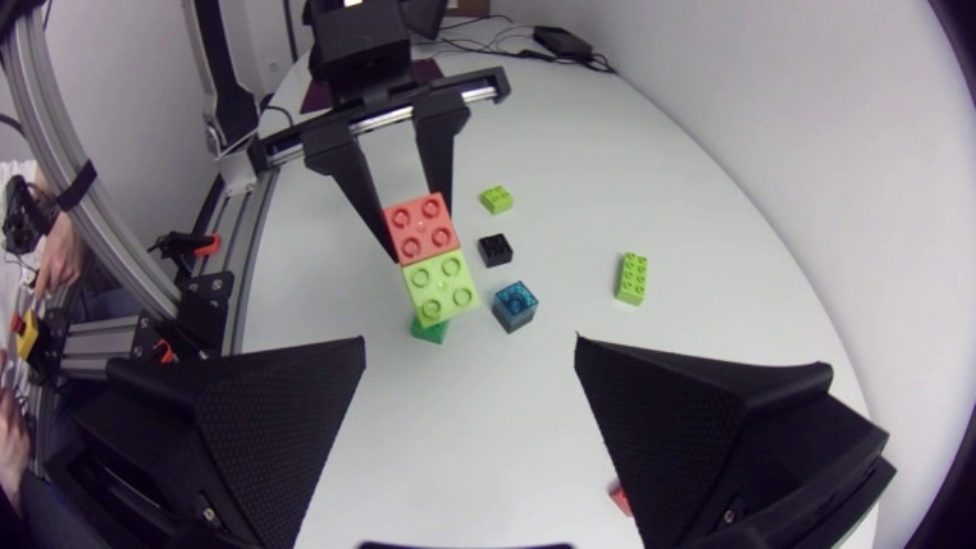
Pick the farther one: the green brick @ 632,282 or the red plastic brick @ 418,218.
Answer: green brick
will need to grip the red plastic brick @ 418,218, how wide is it
(in cm)
Answer: 3.0
Give an estimate of the distance between the red plastic brick @ 418,218 and the green brick @ 632,282. (in cm)
Answer: 29.6
